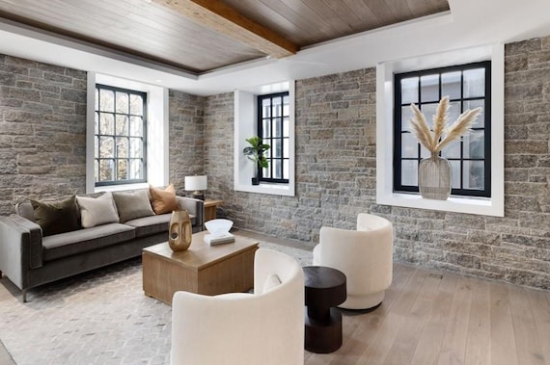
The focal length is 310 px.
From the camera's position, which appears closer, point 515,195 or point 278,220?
point 515,195

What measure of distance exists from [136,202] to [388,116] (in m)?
3.58

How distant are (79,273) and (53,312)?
34.2 inches

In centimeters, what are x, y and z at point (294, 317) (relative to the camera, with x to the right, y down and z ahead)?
(9, 64, 148)

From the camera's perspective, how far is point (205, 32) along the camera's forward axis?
132 inches

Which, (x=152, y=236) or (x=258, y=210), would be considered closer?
(x=152, y=236)

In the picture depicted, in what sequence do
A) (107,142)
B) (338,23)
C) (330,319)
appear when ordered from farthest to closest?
(107,142) > (338,23) > (330,319)

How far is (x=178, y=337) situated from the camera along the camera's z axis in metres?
1.30

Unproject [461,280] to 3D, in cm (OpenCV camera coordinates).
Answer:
(203, 107, 341)

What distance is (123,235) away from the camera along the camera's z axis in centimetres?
363

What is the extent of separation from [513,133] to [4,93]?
18.4 ft

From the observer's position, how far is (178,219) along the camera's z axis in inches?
112

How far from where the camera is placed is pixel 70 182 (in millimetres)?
4193

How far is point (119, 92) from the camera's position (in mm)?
5142

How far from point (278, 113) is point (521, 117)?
3.51 metres

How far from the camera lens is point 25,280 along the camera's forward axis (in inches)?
111

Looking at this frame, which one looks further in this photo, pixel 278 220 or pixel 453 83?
pixel 278 220

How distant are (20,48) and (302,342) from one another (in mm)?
4112

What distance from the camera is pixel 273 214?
5212mm

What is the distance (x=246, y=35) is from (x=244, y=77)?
5.36ft

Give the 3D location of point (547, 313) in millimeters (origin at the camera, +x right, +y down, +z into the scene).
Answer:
(2312, 1115, 2671)

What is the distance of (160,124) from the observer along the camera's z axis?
5.39 metres

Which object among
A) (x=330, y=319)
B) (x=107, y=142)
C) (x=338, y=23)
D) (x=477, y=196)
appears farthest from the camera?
(x=107, y=142)
